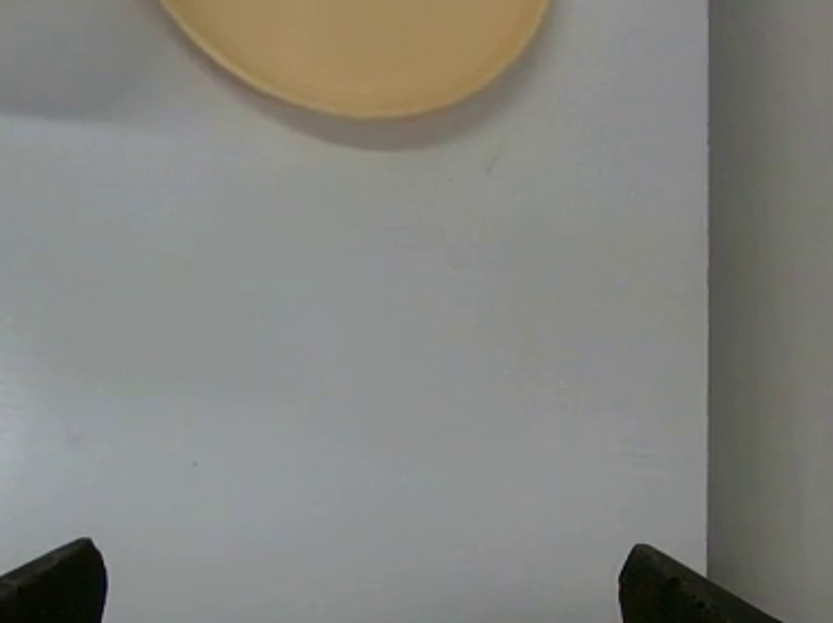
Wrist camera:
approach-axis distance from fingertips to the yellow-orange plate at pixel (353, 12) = 329 mm
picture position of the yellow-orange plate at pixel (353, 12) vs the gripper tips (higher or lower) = higher
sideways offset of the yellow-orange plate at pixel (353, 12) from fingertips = 16 mm left
